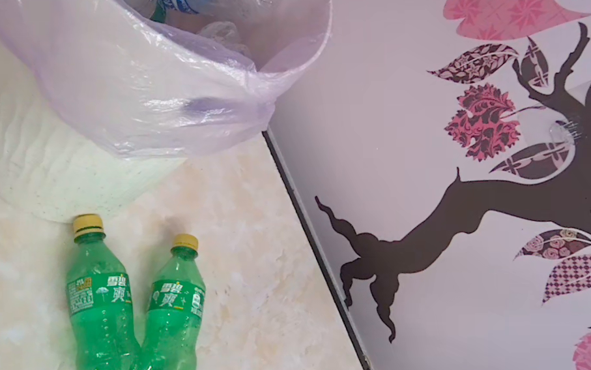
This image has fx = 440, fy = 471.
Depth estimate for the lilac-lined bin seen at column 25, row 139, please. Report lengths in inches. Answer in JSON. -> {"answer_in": 12.4}
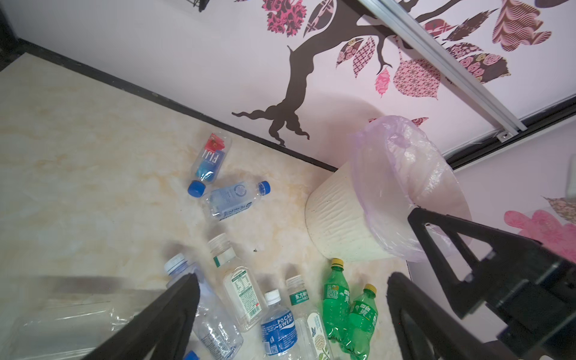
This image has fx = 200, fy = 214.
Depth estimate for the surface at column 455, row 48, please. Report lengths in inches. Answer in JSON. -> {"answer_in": 17.3}
